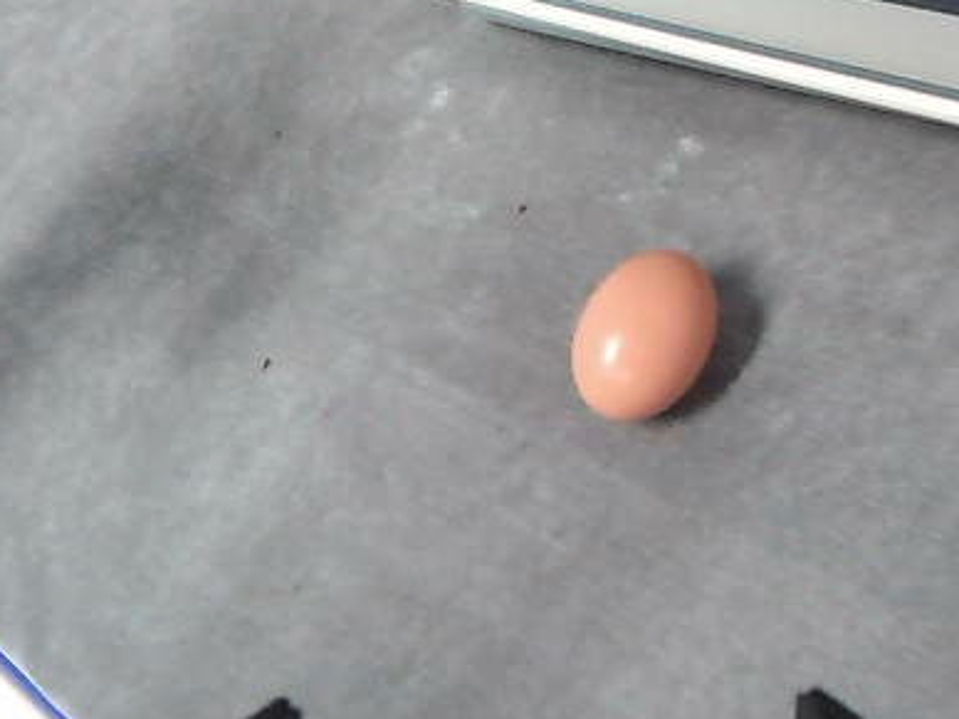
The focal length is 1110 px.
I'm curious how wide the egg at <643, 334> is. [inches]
1.7 in
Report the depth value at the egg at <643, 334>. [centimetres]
34.2 cm
